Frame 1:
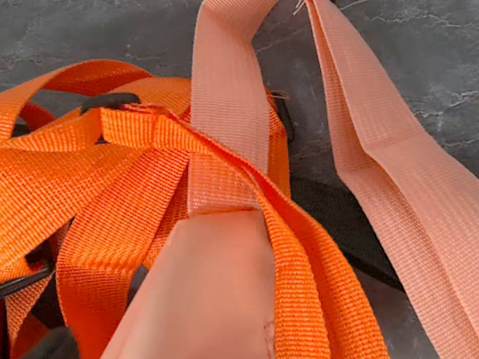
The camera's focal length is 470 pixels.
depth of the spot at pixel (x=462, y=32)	8.8 in.
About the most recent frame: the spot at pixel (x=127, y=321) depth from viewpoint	6.9 in.
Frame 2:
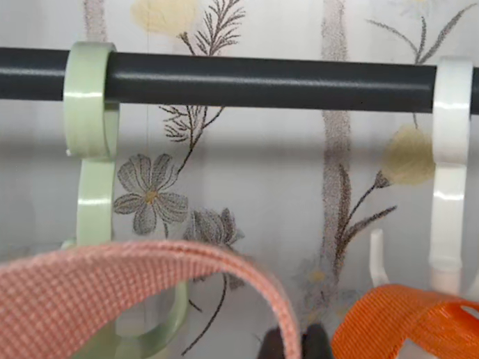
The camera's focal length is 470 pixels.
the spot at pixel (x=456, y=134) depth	7.0 in.
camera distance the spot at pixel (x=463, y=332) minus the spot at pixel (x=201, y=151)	-16.1 in.
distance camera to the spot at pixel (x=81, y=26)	22.8 in.
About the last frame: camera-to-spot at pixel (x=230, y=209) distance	24.3 in.
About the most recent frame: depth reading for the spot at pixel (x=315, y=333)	3.7 in.
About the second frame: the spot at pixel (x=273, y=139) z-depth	23.1 in.
